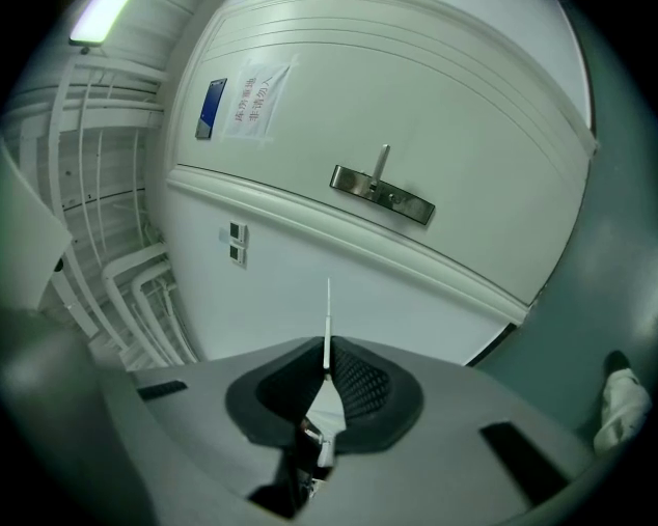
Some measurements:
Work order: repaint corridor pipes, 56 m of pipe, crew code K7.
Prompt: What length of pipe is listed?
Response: The work order lists 56 m of pipe.

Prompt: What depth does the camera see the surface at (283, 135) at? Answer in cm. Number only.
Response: 42.0

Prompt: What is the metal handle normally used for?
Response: Opening and closing the door

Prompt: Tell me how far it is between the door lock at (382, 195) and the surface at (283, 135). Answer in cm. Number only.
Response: 37.8

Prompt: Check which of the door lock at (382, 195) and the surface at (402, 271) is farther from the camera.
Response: surface at (402, 271)

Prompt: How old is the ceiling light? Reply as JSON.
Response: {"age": null, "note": "can't tell from the photo"}

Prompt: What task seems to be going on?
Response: Possibly approaching a door to open it

